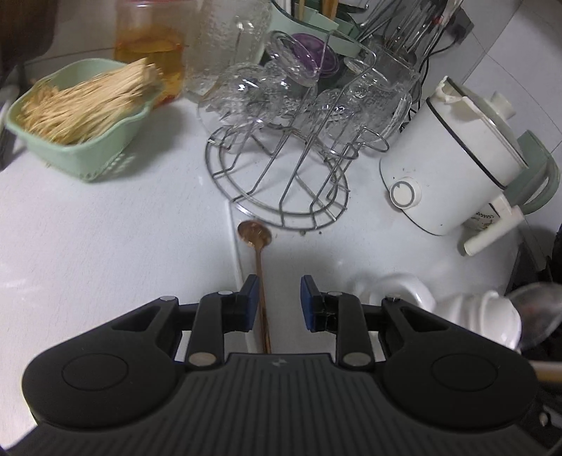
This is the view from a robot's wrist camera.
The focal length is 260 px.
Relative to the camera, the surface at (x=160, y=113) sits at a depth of 10.7 inches.
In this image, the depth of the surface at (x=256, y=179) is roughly 10.5 inches.
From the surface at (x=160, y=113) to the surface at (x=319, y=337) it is 11.4 inches.
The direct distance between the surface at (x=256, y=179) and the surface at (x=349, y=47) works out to 9.2 inches.
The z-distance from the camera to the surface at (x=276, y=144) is 12.0 inches.
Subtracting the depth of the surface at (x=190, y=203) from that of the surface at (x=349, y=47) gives 3.0 inches.
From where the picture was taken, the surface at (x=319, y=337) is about 7.8 inches away.
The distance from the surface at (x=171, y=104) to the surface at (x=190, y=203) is 6.2 inches.
